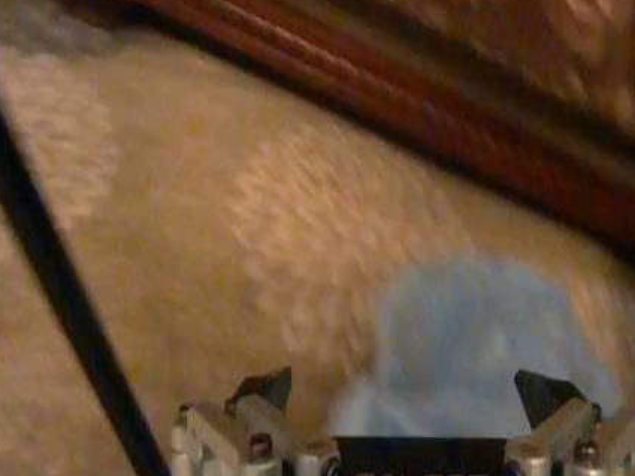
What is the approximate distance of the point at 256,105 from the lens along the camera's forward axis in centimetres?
90.7

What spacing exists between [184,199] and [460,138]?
0.477 metres

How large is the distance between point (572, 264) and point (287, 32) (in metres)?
0.660

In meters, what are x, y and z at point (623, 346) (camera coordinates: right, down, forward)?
(0.581, 0.156, 0.855)

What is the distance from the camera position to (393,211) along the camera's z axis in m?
0.865

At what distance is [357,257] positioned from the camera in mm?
776

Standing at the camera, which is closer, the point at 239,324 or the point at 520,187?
the point at 239,324

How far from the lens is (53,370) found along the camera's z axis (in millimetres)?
555

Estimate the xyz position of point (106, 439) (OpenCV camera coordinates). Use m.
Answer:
(-0.212, 0.154, 0.530)

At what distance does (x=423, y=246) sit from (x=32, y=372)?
1.865ft

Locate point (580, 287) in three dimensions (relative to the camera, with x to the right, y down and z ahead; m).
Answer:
(0.526, 0.074, 0.911)

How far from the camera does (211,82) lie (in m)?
0.904

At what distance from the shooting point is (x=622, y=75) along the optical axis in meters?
0.668

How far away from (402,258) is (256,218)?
0.243 m

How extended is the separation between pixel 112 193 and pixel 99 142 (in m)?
0.081

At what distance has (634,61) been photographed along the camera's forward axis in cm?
65.8

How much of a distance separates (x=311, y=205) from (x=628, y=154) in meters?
0.590

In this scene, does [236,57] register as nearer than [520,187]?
No

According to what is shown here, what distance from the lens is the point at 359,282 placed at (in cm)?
75.1

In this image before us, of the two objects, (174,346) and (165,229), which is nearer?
(174,346)

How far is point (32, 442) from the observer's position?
511 millimetres

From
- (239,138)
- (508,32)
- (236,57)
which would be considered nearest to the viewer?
(508,32)

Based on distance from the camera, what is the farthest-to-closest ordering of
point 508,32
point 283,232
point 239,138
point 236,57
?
point 236,57 → point 239,138 → point 283,232 → point 508,32
